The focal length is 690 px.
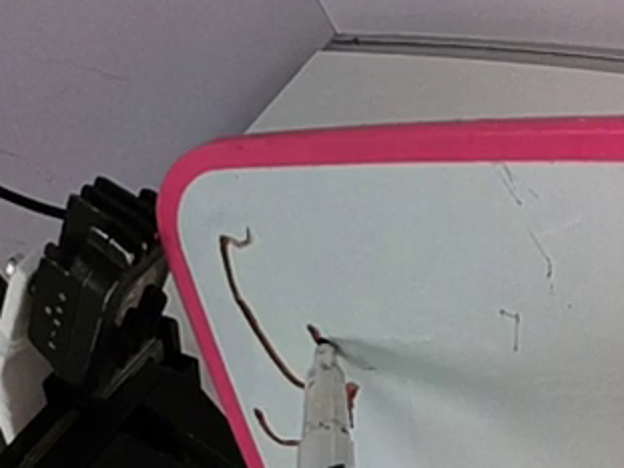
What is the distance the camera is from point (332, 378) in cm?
13.6

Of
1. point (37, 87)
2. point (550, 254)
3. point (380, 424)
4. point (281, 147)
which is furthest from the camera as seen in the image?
point (37, 87)

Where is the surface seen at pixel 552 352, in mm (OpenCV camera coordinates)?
(42, 20, 113)

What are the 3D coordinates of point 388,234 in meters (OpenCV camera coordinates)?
(0.014, 0.000, 0.122)

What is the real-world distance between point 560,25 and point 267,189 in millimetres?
521

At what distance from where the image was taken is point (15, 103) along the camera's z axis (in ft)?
1.82

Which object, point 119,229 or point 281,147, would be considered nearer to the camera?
point 281,147

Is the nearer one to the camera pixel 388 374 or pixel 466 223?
pixel 466 223

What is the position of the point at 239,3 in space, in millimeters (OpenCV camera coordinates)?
(-77, -244, 702)

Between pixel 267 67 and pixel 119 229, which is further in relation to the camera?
pixel 267 67

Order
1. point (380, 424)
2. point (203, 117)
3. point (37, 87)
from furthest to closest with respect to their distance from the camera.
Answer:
1. point (203, 117)
2. point (37, 87)
3. point (380, 424)

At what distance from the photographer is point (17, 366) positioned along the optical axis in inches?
7.35

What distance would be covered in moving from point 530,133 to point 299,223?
0.05 meters

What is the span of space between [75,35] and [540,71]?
1.336 feet

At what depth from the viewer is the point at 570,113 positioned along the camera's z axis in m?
0.50

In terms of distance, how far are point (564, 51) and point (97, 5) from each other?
1.378 feet

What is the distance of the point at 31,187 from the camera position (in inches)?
22.84

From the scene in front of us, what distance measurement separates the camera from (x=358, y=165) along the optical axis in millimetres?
119

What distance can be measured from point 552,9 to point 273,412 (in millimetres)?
509

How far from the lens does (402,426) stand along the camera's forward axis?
0.15m

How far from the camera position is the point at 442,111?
576 mm

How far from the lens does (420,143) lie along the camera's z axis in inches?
4.30

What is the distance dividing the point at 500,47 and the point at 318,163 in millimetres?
546
